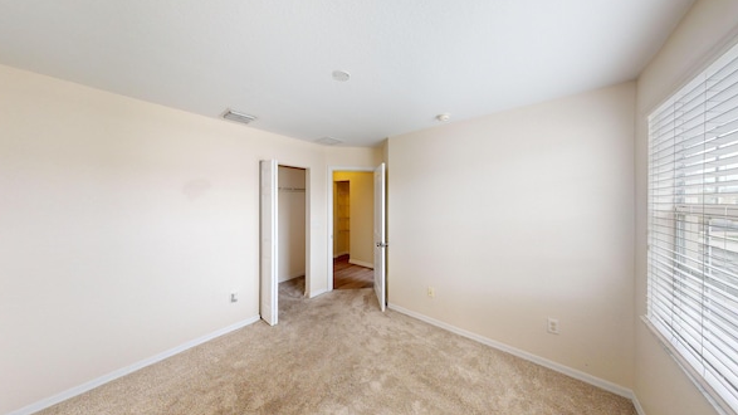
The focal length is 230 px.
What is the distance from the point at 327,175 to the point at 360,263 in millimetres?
2462

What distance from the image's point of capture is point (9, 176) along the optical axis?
161 centimetres

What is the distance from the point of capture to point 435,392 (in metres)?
1.86

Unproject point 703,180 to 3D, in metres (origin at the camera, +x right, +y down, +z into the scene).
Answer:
(1.62, -0.13, 1.12)

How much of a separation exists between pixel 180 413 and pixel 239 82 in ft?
7.96

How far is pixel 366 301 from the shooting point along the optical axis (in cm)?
350

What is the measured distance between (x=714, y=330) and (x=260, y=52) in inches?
106

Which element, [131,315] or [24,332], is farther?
[131,315]

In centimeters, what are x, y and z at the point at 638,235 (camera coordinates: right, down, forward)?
(196, 20, 170)

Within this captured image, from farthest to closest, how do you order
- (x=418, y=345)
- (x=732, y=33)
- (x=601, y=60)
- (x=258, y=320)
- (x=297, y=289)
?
(x=297, y=289) > (x=258, y=320) > (x=418, y=345) > (x=601, y=60) > (x=732, y=33)

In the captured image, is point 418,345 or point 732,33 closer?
point 732,33

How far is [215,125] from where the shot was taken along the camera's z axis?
8.52 feet

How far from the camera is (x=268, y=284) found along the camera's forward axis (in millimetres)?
2928

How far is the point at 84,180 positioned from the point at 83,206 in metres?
0.21

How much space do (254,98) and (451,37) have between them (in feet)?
5.51

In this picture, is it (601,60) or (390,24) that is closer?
(390,24)

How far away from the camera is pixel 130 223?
6.91 feet

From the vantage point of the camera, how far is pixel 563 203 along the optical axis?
6.65 ft

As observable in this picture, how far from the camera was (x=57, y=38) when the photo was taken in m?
1.32

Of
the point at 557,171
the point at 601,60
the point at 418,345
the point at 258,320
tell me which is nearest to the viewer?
the point at 601,60

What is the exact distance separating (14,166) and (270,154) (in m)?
1.93

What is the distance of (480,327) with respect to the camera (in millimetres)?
2508

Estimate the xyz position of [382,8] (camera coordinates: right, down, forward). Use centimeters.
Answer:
(6, -94, 108)
